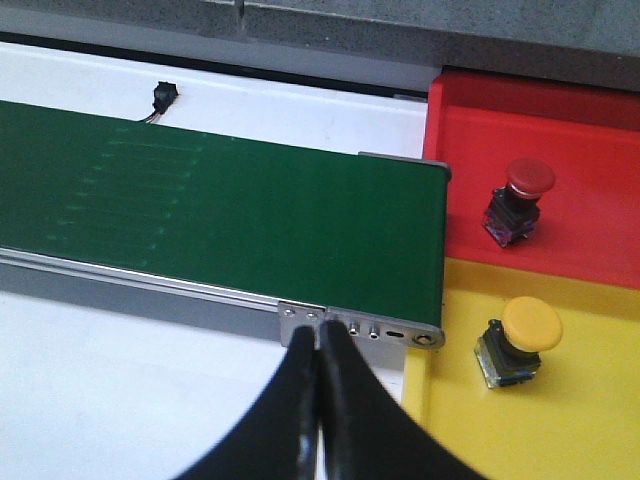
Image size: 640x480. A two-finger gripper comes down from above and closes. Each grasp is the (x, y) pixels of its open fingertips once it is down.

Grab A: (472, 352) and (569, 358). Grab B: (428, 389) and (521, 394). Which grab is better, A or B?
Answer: A

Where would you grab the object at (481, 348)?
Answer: [[480, 313], [557, 371]]

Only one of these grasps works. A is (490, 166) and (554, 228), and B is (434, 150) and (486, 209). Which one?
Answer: A

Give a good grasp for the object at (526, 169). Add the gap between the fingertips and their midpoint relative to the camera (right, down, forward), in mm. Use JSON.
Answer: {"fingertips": [[485, 183], [553, 212]], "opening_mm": 59, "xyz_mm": [171, -26, 420]}

